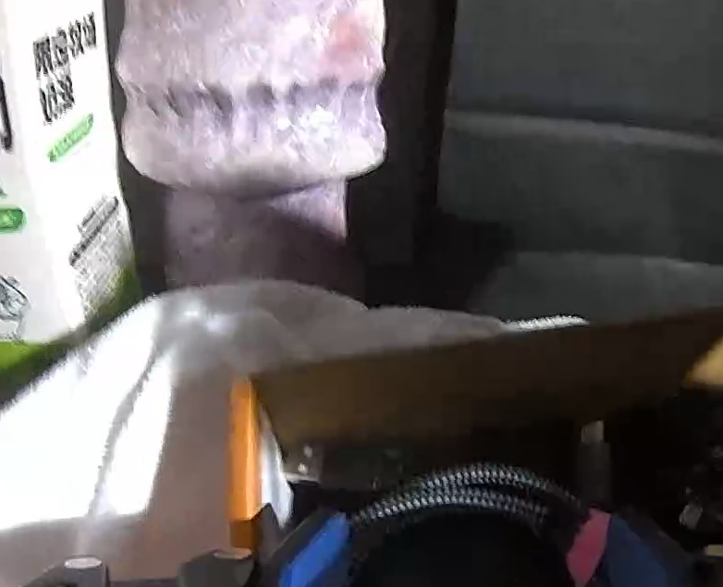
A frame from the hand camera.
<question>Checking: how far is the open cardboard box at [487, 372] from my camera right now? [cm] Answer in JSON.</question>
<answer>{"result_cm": 20.4}</answer>
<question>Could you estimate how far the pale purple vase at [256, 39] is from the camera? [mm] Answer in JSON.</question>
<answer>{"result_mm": 252}</answer>
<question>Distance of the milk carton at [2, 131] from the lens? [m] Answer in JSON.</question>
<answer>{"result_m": 0.222}</answer>
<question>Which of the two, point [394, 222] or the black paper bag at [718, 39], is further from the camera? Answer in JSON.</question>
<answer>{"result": "point [394, 222]"}</answer>
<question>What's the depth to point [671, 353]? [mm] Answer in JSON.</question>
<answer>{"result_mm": 210}</answer>
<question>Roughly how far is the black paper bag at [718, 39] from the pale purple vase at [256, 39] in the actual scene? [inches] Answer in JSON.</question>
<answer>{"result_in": 7.4}</answer>
